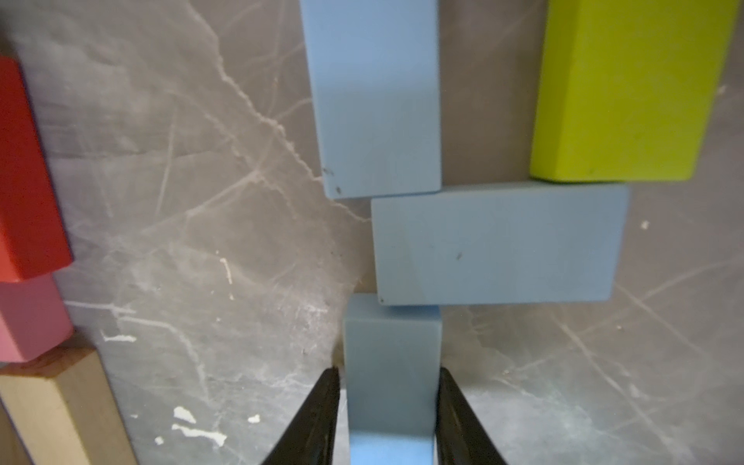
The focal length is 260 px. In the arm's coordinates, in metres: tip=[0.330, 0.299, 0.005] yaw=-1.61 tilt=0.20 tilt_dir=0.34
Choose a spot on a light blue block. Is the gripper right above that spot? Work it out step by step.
Light blue block: at (393, 362)
Spot straight below the gripper: (381, 383)
Error right in the picture ≈ 0.004 m
Error up in the picture ≈ 0.020 m
Picture right, in the arm's axes = (cos(yaw), sin(yaw)) = (cos(-1.61), sin(-1.61)) = (-0.039, -0.999)
Picture up, in the arm's axes = (-sin(yaw), cos(yaw)) = (0.999, -0.039)
Move = error right * picture right + error up * picture up = 0.004 * (-0.039, -0.999) + 0.020 * (0.999, -0.039) = (0.020, -0.005) m
Goal = tip + move = (0.330, 0.299) + (0.020, -0.005) = (0.350, 0.294) m
Distance to move = sqrt(0.020^2 + (-0.005)^2) = 0.021 m
Lined up (within 0.02 m)? 0.021 >= 0.02, so no
